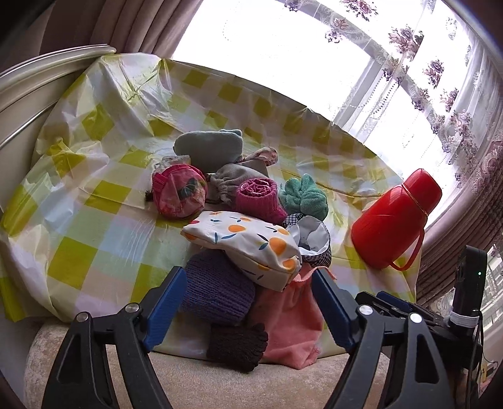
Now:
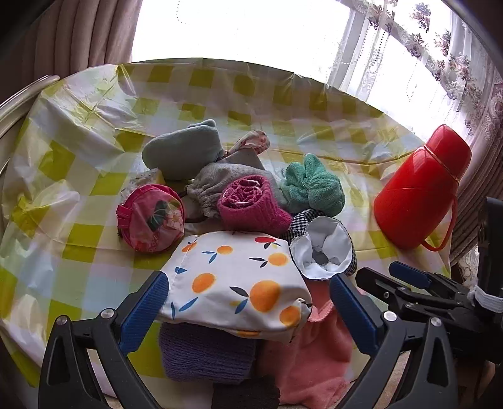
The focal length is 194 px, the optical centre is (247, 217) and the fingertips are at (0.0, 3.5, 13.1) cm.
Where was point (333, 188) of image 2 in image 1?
[320, 200]
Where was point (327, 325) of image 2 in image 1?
[305, 294]
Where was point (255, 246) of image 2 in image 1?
[263, 221]
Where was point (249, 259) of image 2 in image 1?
[265, 227]
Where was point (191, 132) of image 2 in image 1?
[223, 135]
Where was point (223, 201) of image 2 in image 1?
[241, 190]
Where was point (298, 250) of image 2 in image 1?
[292, 232]
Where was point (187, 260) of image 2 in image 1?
[218, 217]
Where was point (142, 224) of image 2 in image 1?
[173, 192]
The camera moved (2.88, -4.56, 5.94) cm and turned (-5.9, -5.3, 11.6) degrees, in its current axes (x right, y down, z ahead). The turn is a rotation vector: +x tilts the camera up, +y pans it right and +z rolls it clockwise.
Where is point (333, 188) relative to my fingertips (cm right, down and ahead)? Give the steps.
Match in image 1: (320, 200)
Lens distortion: small
With the camera's turn undone = (320, 200) rotated by (5.9, 5.3, -11.6) degrees = (335, 161)
Shift in y = 161 - 188 = -27 px
Pixels from centre = 161 - 217 = -56 px
Depth = (focal length · move down - pixels from centre · move ahead) / shift = (194 · (-4.56) - (-56) · 5.94) / (-27) = (-884.64 - (-332.64)) / (-27) = -552 / (-27) = 20.4 cm
Right of the camera ≈ 9.7 cm
Down from the camera ≈ -3.3 cm
From the fingertips = (right, down, depth) - fingertips = (9.7, -3.3, 20.4) - (0.0, 3.5, 13.1) = (9.7, -6.8, 7.3) cm
Would closing now pinch that exact spot? no
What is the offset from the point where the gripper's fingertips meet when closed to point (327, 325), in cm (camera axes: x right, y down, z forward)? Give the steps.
Match in image 1: (305, 294)
Lens distortion: too large to triangulate
Estimated depth ≈ 14.1 cm
Right of the camera ≈ 7.0 cm
Down from the camera ≈ 9.6 cm
From the fingertips = (right, down, depth) - fingertips = (7.0, 9.6, 14.1) - (0.0, 3.5, 13.1) = (7.0, 6.1, 1.0) cm
Would closing now pinch that exact spot? no
